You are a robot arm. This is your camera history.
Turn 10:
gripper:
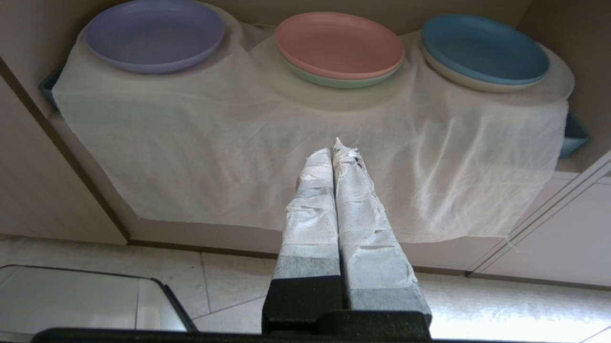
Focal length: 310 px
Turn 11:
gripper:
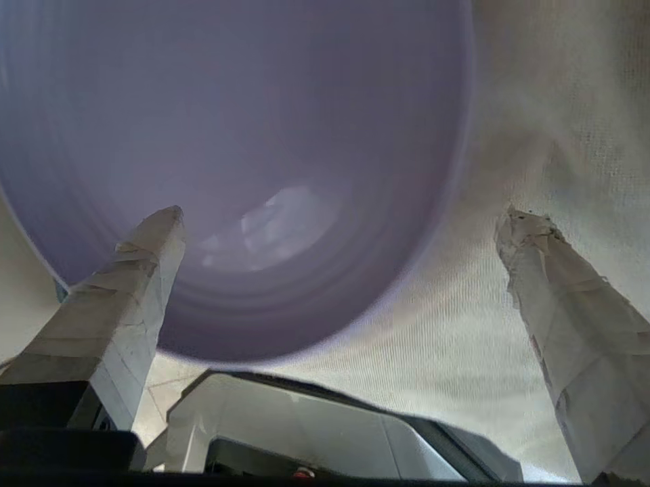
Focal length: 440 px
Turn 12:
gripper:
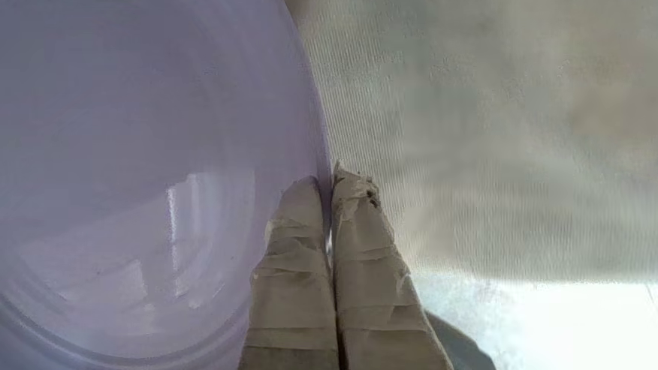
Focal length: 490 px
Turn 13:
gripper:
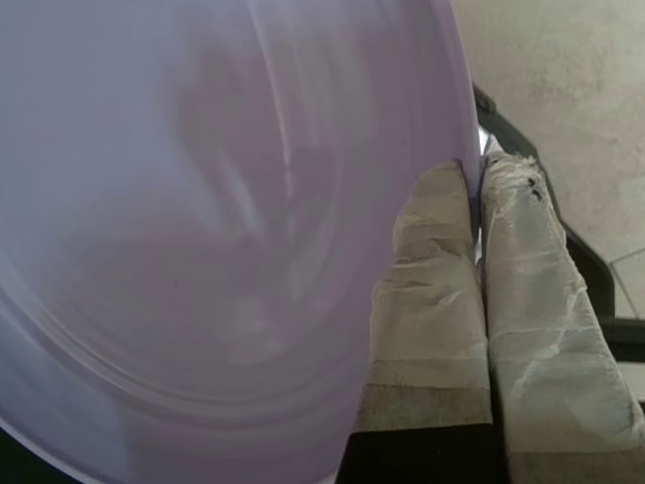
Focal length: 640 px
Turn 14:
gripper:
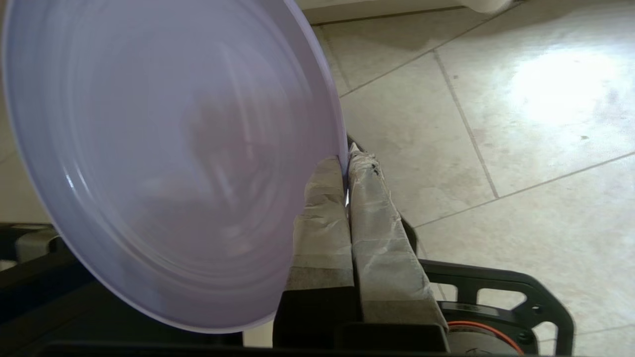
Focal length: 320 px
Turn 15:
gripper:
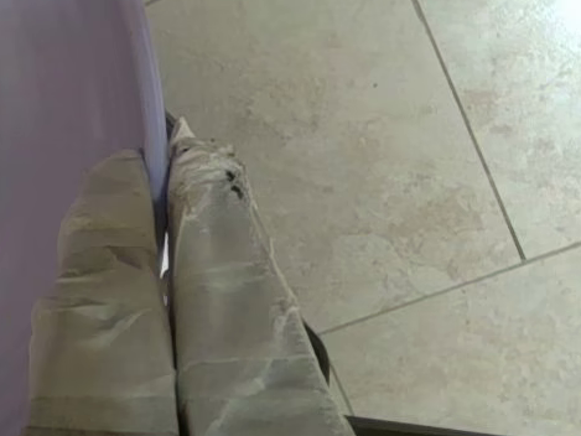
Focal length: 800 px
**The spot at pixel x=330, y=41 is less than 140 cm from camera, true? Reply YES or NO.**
YES

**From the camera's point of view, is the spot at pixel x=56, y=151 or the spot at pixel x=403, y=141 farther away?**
the spot at pixel x=403, y=141

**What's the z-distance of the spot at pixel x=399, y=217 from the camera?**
72.0 cm

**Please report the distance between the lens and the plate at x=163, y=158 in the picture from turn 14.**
19.1 cm

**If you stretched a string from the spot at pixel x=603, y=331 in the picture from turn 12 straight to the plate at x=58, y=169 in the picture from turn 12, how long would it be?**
64.4 cm

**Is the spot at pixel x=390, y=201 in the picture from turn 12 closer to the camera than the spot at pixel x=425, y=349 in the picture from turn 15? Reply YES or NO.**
YES

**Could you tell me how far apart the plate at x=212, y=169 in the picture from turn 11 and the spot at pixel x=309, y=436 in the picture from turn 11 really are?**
40.8 cm

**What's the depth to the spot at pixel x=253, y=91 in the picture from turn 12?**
15.5 cm

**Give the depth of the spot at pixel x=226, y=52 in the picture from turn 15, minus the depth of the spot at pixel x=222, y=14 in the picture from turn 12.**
54.6 cm

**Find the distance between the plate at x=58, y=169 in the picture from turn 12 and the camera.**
18.5 cm

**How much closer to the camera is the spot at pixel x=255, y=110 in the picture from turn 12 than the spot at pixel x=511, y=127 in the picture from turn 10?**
27.7 cm

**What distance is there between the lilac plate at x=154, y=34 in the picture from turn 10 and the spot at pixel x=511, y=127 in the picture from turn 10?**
56.6 cm

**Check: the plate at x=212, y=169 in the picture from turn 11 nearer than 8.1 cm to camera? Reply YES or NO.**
NO

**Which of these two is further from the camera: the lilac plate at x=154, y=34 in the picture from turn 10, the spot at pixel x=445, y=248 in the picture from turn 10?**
the spot at pixel x=445, y=248 in the picture from turn 10

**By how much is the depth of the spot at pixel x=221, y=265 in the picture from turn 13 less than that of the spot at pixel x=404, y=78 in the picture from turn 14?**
45.4 cm

